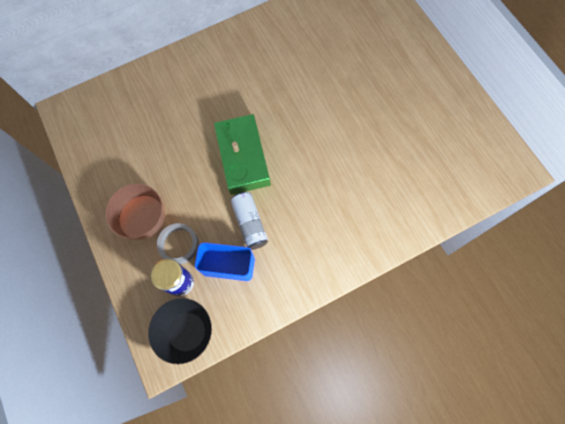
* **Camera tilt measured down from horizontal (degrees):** 72
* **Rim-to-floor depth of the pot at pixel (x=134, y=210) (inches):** 2.2
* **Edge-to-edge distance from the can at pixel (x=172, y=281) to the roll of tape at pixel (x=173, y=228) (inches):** 0.4
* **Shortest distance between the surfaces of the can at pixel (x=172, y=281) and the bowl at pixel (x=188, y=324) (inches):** 0.5
